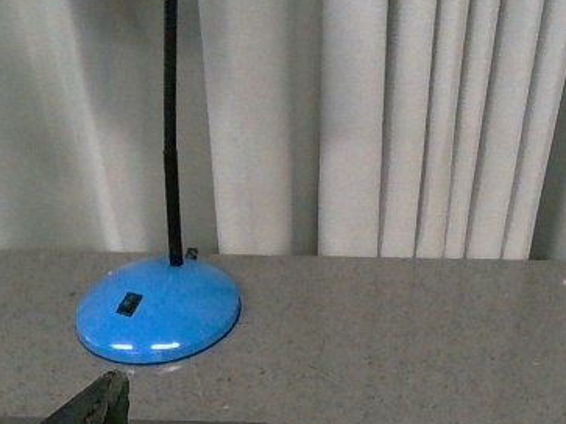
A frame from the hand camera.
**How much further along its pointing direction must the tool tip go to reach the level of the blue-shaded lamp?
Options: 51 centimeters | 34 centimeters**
34 centimeters

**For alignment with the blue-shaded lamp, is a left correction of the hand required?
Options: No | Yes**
Yes

